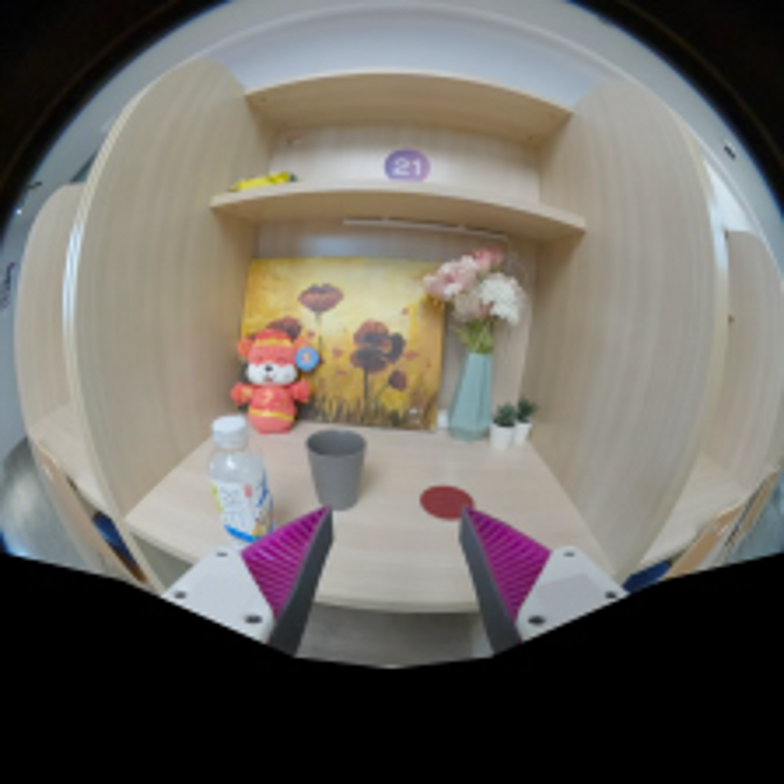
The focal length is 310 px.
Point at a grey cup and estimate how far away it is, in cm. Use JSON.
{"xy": [337, 467], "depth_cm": 39.4}
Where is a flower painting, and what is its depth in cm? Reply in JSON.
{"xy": [351, 344], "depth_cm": 69.8}
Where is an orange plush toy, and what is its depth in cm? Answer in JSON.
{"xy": [274, 376], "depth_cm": 60.6}
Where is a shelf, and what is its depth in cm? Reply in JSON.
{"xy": [386, 201], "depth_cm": 51.0}
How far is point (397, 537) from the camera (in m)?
0.391
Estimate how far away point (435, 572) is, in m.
0.330
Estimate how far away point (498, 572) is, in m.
0.091
